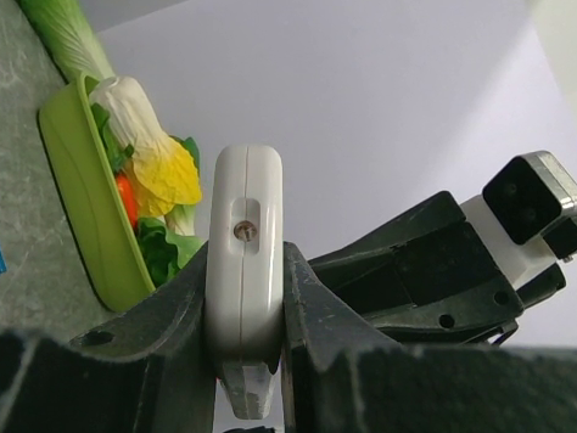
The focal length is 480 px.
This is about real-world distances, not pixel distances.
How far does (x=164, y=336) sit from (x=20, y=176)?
0.533m

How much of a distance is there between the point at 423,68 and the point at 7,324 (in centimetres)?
79.4

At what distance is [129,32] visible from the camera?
0.910 m

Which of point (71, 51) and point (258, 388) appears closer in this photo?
point (258, 388)

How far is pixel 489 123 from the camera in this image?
892 millimetres

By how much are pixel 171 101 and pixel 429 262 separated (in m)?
0.732

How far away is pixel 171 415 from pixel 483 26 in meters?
1.011

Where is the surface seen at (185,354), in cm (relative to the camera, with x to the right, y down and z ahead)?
(-1.4, 1.9, 6.7)

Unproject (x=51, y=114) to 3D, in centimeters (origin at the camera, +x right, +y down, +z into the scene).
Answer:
(-31.2, -13.4, 60.9)

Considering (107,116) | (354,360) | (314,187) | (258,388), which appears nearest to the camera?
(354,360)

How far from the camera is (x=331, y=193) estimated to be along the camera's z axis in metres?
0.875

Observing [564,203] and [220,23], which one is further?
[220,23]

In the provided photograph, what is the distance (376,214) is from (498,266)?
59.6 centimetres

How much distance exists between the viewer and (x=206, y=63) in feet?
2.961

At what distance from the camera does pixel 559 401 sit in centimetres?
3.3

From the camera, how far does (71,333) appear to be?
0.516 m

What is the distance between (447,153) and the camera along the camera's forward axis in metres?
0.885

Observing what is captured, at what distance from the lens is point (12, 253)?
0.456 m

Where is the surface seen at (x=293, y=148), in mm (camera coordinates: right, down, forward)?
(10, -126, 883)

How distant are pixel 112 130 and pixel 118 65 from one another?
1.184ft

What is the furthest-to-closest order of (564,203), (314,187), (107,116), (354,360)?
(314,187) → (107,116) → (564,203) → (354,360)

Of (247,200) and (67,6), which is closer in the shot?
(247,200)

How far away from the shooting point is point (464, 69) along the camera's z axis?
90.0cm
